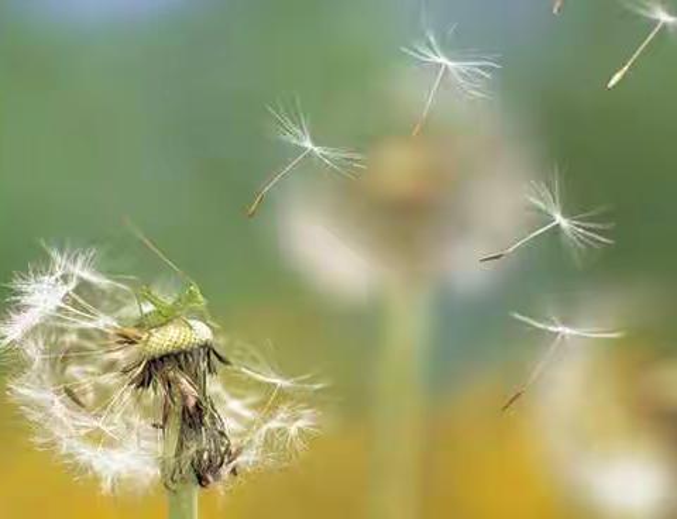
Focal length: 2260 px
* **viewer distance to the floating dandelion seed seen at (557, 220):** 0.257 meters
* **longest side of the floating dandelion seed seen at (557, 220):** 0.016 meters
